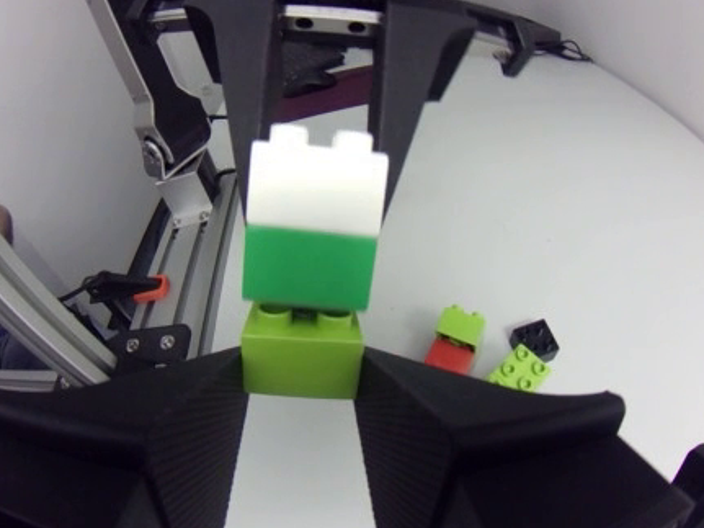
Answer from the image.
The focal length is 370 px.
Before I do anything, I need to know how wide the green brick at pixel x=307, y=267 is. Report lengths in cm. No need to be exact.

2

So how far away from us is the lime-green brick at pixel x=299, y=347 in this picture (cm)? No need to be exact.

10

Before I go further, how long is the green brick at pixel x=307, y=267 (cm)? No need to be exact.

3

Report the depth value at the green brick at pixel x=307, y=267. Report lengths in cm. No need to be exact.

9

